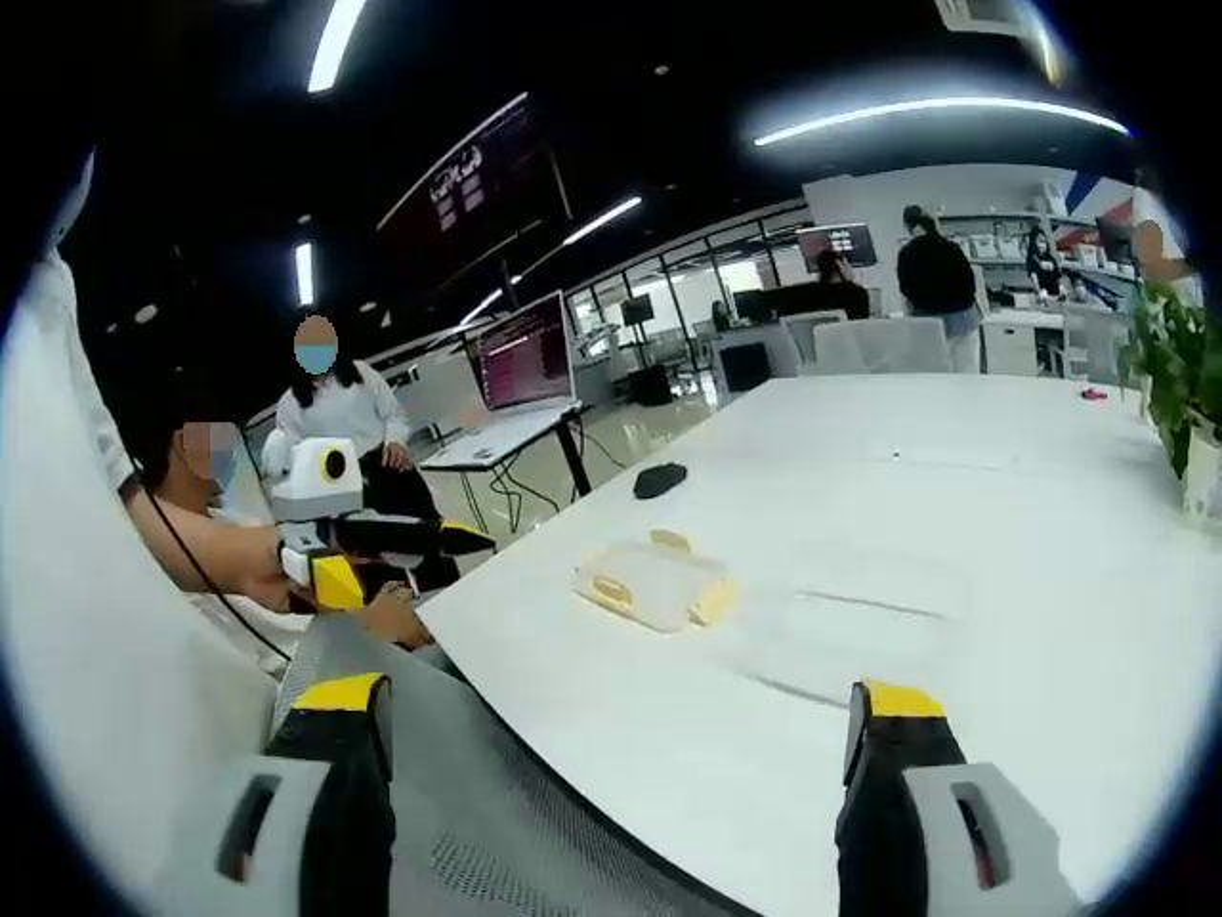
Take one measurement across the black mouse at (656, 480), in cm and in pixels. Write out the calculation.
Real size ≈ 9.3 cm
Endpoints: (635, 488), (685, 471)
Size in pixels = √((685 - 635)² + (488 - 471)²) = 53 px
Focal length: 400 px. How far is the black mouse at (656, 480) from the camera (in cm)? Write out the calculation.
Distance = focal length × real size / size in pixels = 400 × 9.3 / 53 = 70.2 cm
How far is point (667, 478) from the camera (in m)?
0.669
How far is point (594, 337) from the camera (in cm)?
515.3
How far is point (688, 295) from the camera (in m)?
4.855
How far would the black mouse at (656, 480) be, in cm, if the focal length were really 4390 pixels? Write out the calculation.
Distance = focal length × real size / size in pixels = 4390 × 9.3 / 53 = 770.3 cm
